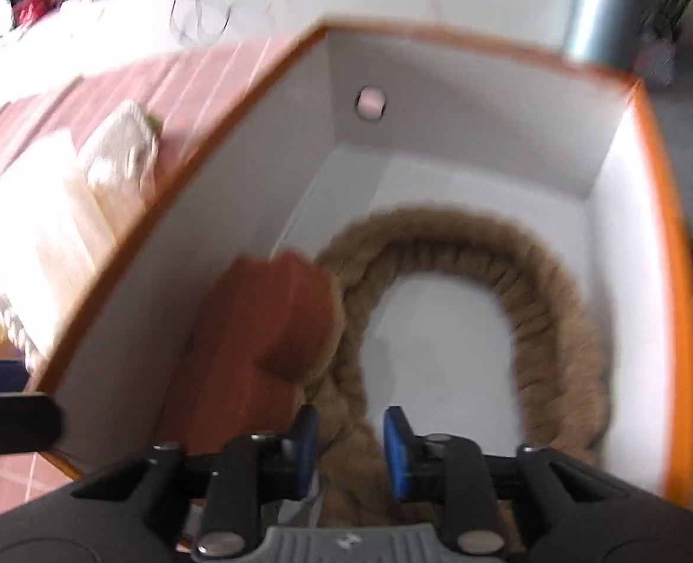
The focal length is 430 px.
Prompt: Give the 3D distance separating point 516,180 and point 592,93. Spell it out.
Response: ten centimetres

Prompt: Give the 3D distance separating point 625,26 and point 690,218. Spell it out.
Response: sixty centimetres

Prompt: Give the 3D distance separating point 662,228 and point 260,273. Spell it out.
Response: eighteen centimetres

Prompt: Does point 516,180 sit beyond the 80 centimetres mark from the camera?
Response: no

